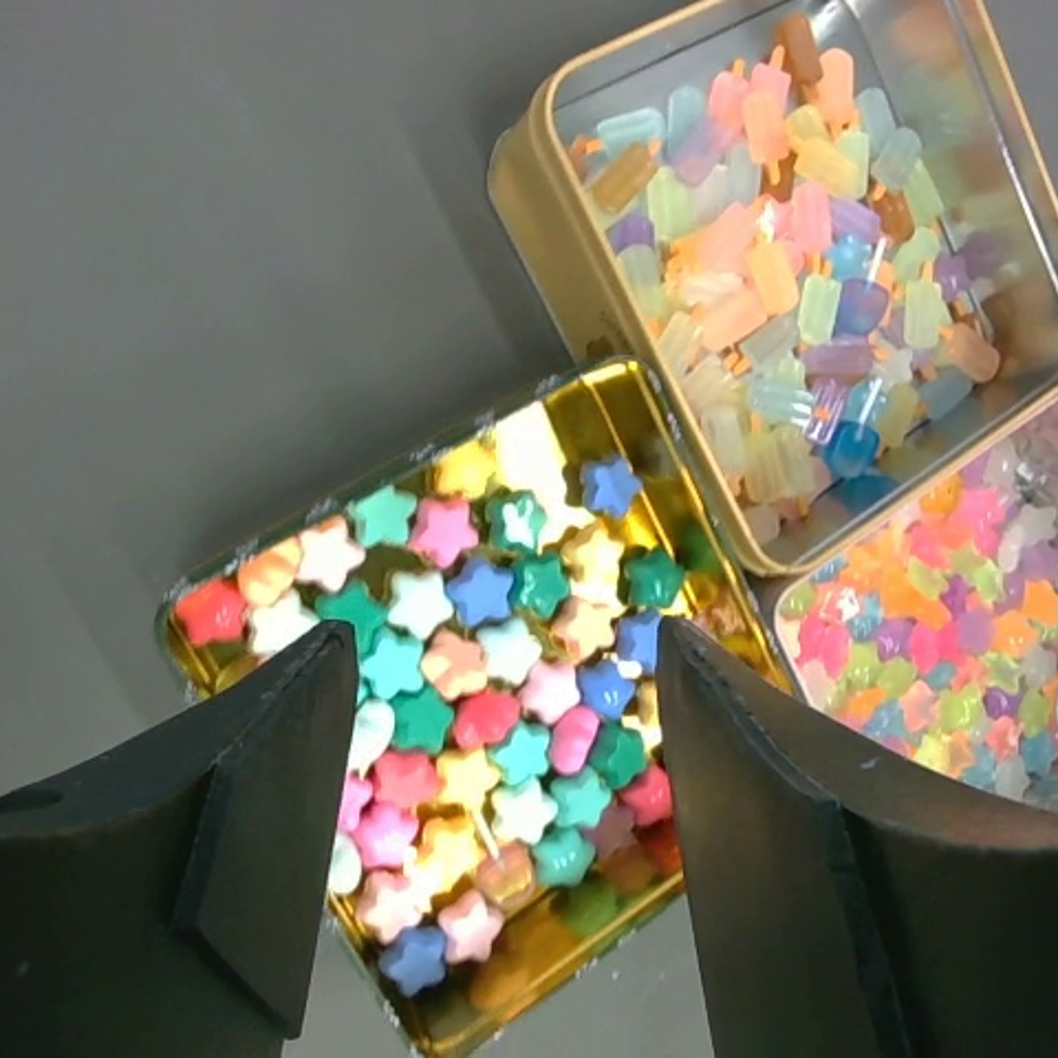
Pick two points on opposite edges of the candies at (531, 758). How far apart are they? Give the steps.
True size ≈ 17.0 cm
Edges: (377, 490), (618, 910)
Size in pixels = √((618 - 377)² + (910 - 490)²) = 484 px
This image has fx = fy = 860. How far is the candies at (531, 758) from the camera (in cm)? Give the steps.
Distance = focal length · true size / size in pixels = 860 · 17.0 / 484 = 30.2 cm
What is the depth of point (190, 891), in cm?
7.5
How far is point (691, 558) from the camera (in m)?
0.320
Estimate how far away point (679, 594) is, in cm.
32.9
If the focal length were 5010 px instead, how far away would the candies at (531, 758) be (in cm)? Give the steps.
Distance = focal length · true size / size in pixels = 5010 · 17.0 / 484 = 176.0 cm
